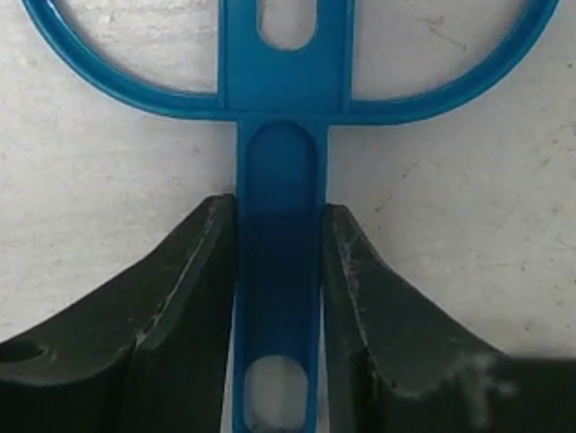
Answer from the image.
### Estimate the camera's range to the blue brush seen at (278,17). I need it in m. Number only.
0.140

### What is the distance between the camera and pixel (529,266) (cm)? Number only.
15.5

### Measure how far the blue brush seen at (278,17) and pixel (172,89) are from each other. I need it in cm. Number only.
2.6

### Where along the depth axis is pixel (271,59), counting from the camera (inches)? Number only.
5.5

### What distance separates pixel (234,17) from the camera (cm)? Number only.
13.8

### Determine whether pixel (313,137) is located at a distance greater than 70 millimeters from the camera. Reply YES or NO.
YES

